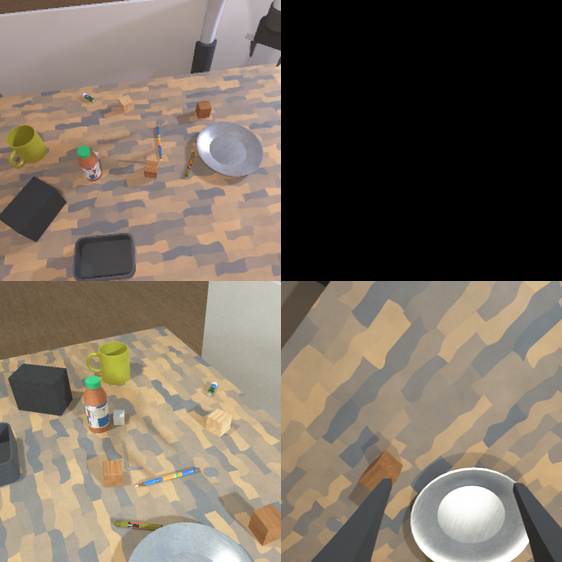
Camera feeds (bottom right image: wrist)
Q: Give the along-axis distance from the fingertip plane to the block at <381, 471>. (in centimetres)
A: about 13.4 cm
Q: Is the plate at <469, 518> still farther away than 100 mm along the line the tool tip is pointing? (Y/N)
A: Y
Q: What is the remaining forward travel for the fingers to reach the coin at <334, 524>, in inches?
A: about 6.2 in
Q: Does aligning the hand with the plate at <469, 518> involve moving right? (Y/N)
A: Y
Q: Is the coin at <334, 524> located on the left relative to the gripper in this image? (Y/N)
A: Y
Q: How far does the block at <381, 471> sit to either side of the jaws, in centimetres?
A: 8.8 cm to the left
